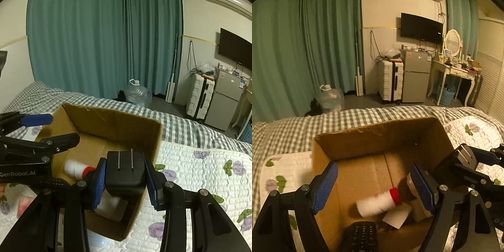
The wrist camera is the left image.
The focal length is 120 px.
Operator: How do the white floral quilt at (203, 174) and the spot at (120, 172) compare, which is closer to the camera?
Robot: spot at (120, 172)
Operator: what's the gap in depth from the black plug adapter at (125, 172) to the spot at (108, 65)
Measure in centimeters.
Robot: 142.7
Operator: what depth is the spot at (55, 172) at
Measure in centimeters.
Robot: 24.0
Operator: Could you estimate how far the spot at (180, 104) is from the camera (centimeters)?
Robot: 188.8
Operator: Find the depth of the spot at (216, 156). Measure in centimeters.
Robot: 22.3
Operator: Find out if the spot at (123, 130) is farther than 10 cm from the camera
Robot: Yep
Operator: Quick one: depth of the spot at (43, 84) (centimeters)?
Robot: 75.2
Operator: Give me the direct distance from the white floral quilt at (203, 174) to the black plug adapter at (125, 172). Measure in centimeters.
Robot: 21.1
